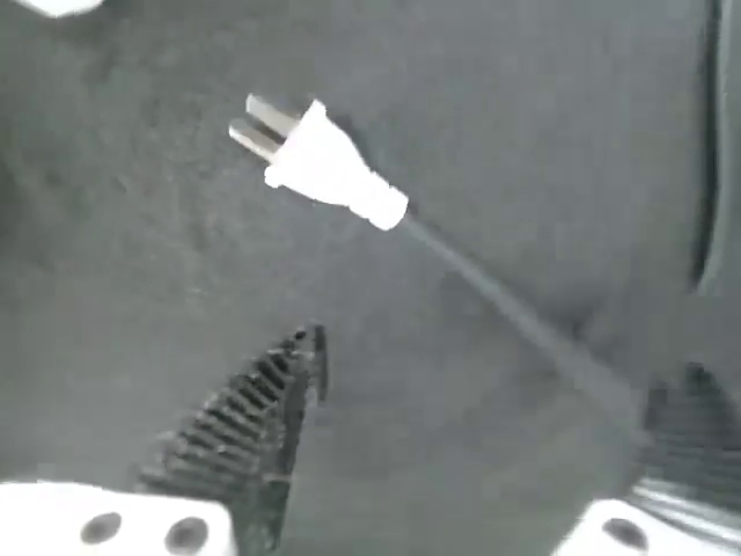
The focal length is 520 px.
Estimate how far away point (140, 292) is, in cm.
18.0
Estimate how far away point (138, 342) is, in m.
0.19
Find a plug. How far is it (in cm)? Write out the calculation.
Location: (317, 162)
Opposite edges: (251, 95), (360, 216)
Size in pixels = sqrt((360 - 251)^2 + (216 - 95)^2) = 163 px
True size: about 4.7 cm
Distance from the camera = focal length * true size / size in pixels = 520 * 4.7 / 163 = 15.0 cm
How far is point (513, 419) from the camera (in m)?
0.20
